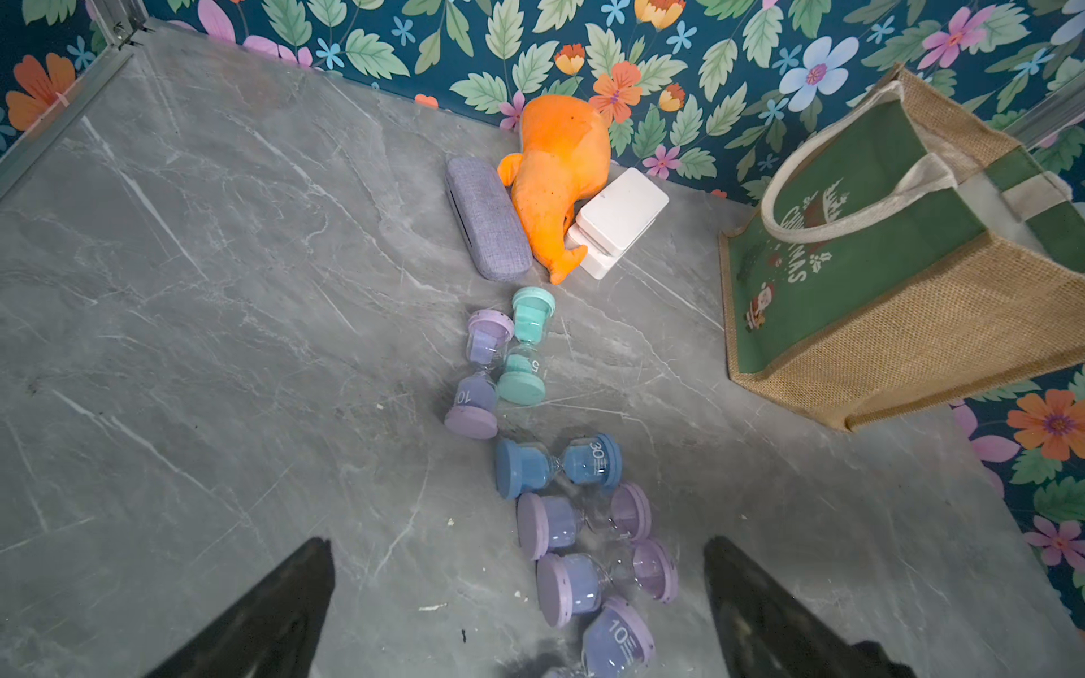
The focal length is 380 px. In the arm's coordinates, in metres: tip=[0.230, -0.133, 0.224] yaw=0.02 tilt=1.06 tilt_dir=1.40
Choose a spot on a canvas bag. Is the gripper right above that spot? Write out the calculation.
Canvas bag: at (902, 266)
Going straight down, the gripper lands at: (426, 582)
Offset right in the image ≈ 0.330 m
Offset up in the image ≈ 0.200 m
Image right, in the arm's axes = (cos(yaw), sin(yaw)) = (cos(0.02), sin(0.02)) = (1.000, 0.020)
Image up, in the arm's axes = (-sin(yaw), cos(yaw)) = (-0.020, 1.000)
Move = offset right × image right + offset up × image up = 0.330 × (1.000, 0.020) + 0.200 × (-0.020, 1.000) = (0.326, 0.207) m
New position = tip + move = (0.230, -0.133) + (0.326, 0.207) = (0.556, 0.074) m
Length of the move = √(0.326² + 0.207²) = 0.386 m
Lined up (within 0.02 m)? 0.386 ≥ 0.02, so no
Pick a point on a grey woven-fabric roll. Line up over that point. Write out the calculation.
Grey woven-fabric roll: at (484, 210)
Going straight down, the gripper lands at: (426, 582)
Offset right in the image ≈ 0.013 m
Offset up in the image ≈ 0.311 m
Image right, in the arm's axes = (cos(yaw), sin(yaw)) = (cos(0.02), sin(0.02)) = (1.000, 0.020)
Image up, in the arm's axes = (-sin(yaw), cos(yaw)) = (-0.020, 1.000)
Move = offset right × image right + offset up × image up = 0.013 × (1.000, 0.020) + 0.311 × (-0.020, 1.000) = (0.007, 0.311) m
New position = tip + move = (0.230, -0.133) + (0.007, 0.311) = (0.237, 0.178) m
Length of the move = √(0.007² + 0.311²) = 0.311 m
Lined up already (within 0.02 m)? 0.311 ≥ 0.02, so no
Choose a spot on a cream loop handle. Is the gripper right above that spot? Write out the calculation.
Cream loop handle: at (928, 177)
Going straight down, the gripper lands at: (426, 582)
Offset right in the image ≈ 0.320 m
Offset up in the image ≈ 0.244 m
Image right, in the arm's axes = (cos(yaw), sin(yaw)) = (cos(0.02), sin(0.02)) = (1.000, 0.020)
Image up, in the arm's axes = (-sin(yaw), cos(yaw)) = (-0.020, 1.000)
Move = offset right × image right + offset up × image up = 0.320 × (1.000, 0.020) + 0.244 × (-0.020, 1.000) = (0.315, 0.250) m
New position = tip + move = (0.230, -0.133) + (0.315, 0.250) = (0.545, 0.117) m
Length of the move = √(0.315² + 0.250²) = 0.402 m
Lined up (within 0.02 m)? 0.402 ≥ 0.02, so no
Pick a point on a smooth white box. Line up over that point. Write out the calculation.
Smooth white box: at (627, 205)
Going straight down, the gripper lands at: (426, 582)
Offset right in the image ≈ 0.180 m
Offset up in the image ≈ 0.358 m
Image right, in the arm's axes = (cos(yaw), sin(yaw)) = (cos(0.02), sin(0.02)) = (1.000, 0.020)
Image up, in the arm's axes = (-sin(yaw), cos(yaw)) = (-0.020, 1.000)
Move = offset right × image right + offset up × image up = 0.180 × (1.000, 0.020) + 0.358 × (-0.020, 1.000) = (0.173, 0.362) m
New position = tip + move = (0.230, -0.133) + (0.173, 0.362) = (0.403, 0.229) m
Length of the move = √(0.173² + 0.362²) = 0.401 m
Lined up already (within 0.02 m)? 0.401 ≥ 0.02, so no
